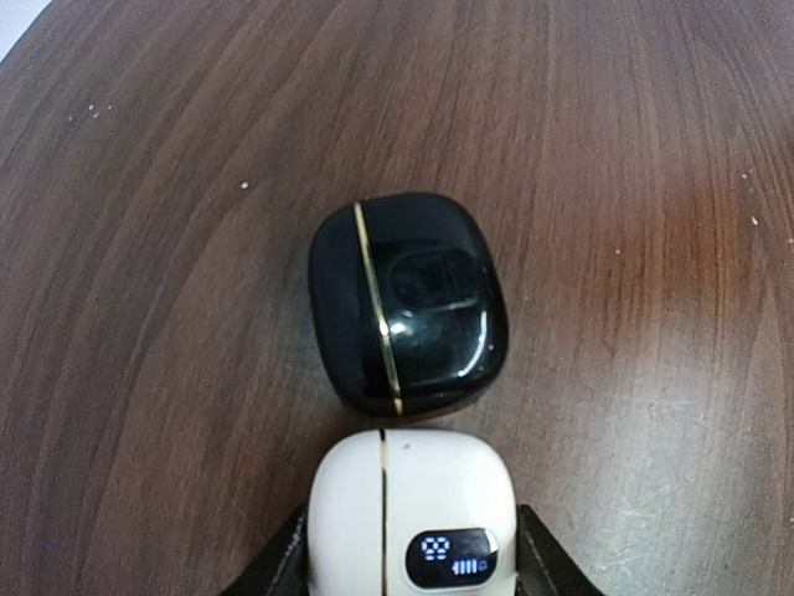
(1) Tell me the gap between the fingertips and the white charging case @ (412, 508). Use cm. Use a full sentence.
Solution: The distance from the fingertips to the white charging case @ (412, 508) is 2.3 centimeters.
